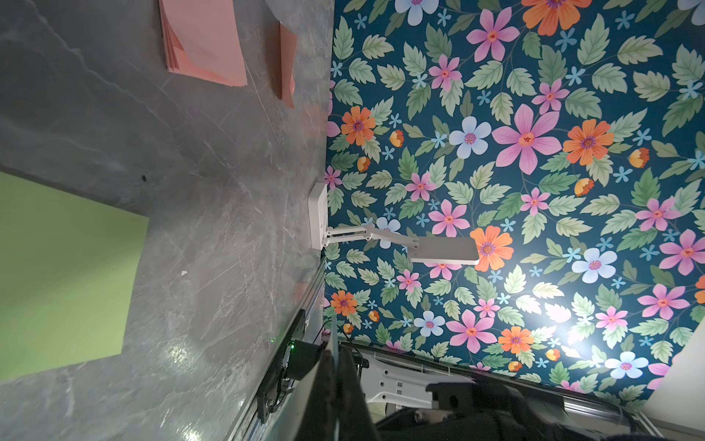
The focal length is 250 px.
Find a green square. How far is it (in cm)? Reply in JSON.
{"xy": [72, 242], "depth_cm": 12.3}
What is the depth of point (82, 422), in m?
0.14
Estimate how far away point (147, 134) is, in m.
0.16
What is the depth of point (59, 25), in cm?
10.9
